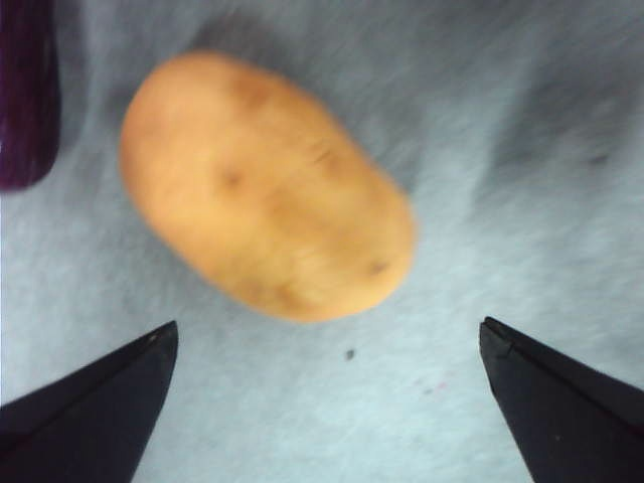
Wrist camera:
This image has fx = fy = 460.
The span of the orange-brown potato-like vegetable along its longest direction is 9.4 cm.
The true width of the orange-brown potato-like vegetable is 6.1 cm.
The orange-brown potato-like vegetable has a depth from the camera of 12.2 cm.
